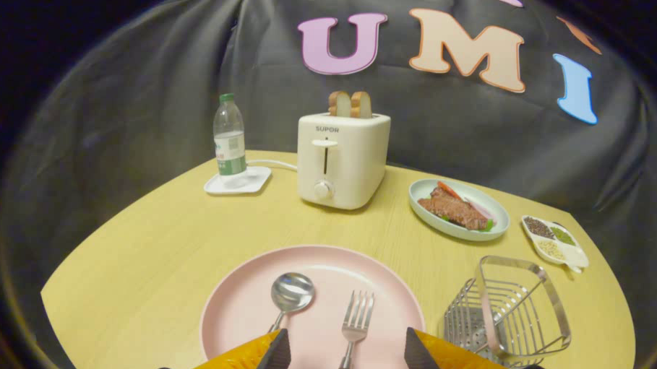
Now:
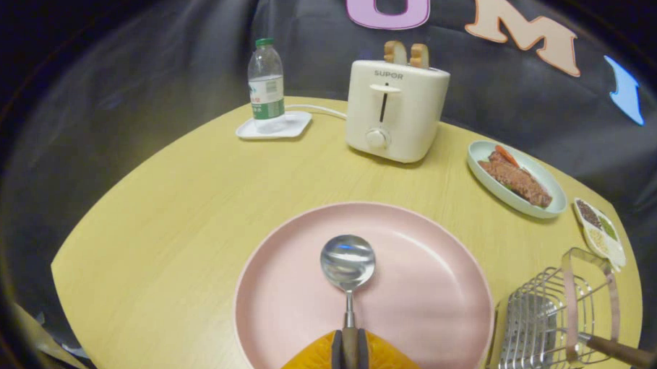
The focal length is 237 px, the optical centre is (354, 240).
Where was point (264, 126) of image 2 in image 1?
[228, 181]
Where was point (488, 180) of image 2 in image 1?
[425, 215]
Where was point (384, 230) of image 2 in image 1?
[326, 267]
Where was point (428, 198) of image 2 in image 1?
[369, 238]
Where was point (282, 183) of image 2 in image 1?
[243, 233]
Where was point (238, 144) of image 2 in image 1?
[206, 199]
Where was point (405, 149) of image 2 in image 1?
[348, 197]
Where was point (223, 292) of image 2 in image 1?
[194, 322]
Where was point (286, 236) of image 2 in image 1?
[243, 275]
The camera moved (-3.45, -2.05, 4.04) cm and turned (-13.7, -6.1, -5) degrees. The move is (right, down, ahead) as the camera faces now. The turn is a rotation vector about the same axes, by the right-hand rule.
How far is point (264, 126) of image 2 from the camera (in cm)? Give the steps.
In image 1: (228, 181)
Lens distortion: too large to triangulate
Depth by eye ≈ 37.6 cm
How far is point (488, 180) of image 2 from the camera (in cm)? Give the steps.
In image 1: (425, 215)
Lens distortion: too large to triangulate
Depth by eye ≈ 29.3 cm
